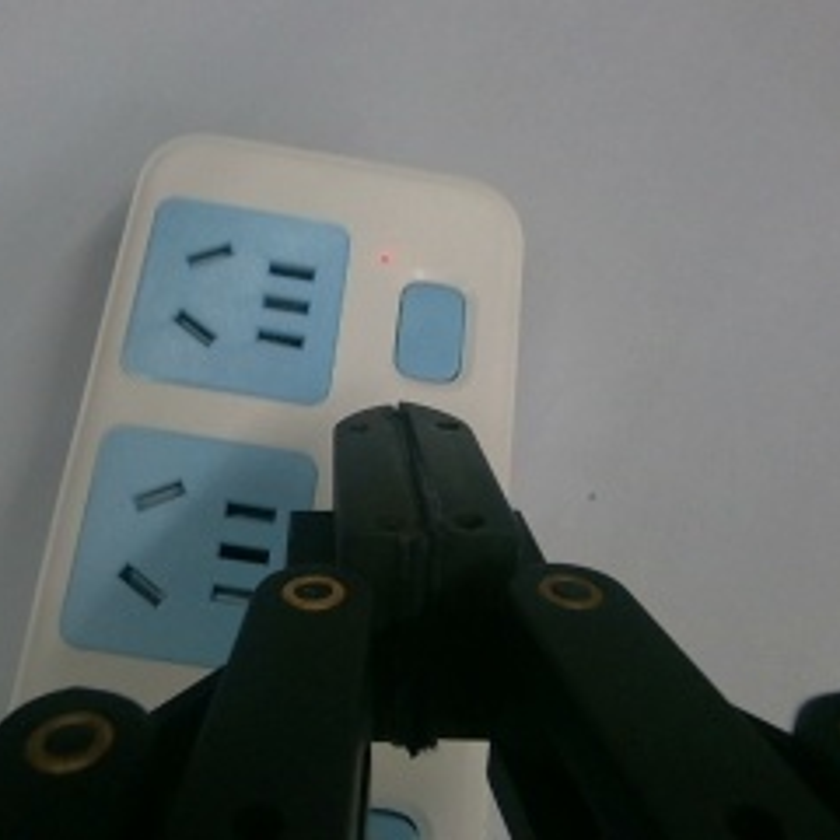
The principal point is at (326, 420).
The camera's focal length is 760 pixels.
**Please state where the small red light is relative to the camera as three numbers (x, y, z) in centimeters, using axes x right, y down, z forward.**
(1.1, -2.9, 13.3)

**What is the camera-relative position of the power strip, in centimeters, with the axes x right, y down, z forward?**
(-0.7, -0.8, 12.5)

**What is the position of the blue switch button in centimeters, measured from the camera along the axes x right, y down, z forward?**
(1.8, -1.6, 13.0)

